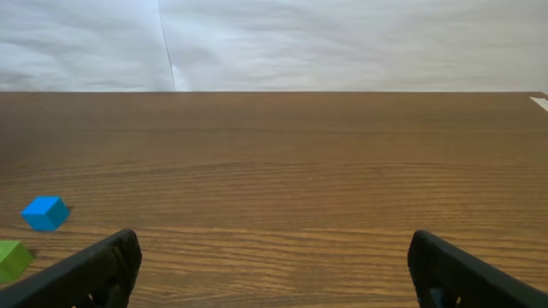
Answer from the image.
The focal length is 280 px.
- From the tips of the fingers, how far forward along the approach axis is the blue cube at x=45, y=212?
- 0.15 m
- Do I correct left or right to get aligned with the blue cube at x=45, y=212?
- Left
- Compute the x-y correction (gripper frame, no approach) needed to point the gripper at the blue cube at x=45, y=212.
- 0.24 m to the left and 0.12 m down
